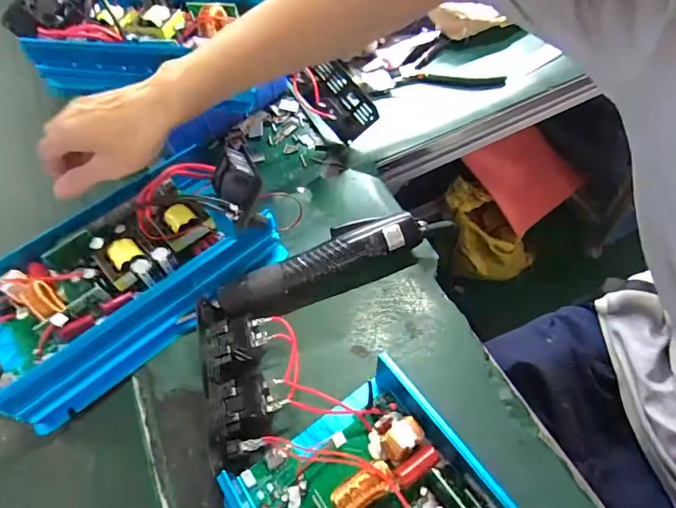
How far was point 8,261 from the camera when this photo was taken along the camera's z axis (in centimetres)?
41.1

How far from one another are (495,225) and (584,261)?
25.3 centimetres

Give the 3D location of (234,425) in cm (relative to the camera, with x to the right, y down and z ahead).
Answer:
(-7.8, 12.9, 32.8)

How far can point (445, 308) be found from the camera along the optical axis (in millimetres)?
402

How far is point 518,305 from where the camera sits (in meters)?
1.222

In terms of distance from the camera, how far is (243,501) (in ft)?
1.002

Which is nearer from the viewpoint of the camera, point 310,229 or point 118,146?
point 118,146

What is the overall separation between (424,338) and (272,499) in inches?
7.00

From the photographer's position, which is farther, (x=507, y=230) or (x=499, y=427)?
(x=507, y=230)

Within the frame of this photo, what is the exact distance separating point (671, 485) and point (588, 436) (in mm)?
71

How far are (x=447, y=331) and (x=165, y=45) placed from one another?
0.384 metres

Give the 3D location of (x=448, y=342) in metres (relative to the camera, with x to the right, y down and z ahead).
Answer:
(0.097, 0.078, 0.387)

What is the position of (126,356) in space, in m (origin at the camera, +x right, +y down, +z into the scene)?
(-0.186, 0.090, 0.383)

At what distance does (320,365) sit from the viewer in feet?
1.242

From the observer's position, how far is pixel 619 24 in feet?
0.840

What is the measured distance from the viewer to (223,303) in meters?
0.388

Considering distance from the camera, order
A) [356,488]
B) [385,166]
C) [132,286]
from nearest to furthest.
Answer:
[356,488] → [132,286] → [385,166]

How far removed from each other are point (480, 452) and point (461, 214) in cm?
89.2

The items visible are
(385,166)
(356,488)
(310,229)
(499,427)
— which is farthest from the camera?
(385,166)

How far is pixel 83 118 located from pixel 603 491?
1.854 feet

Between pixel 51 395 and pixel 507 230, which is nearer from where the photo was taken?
pixel 51 395

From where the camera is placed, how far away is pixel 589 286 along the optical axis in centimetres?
118.3

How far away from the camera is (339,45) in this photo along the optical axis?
37.8cm
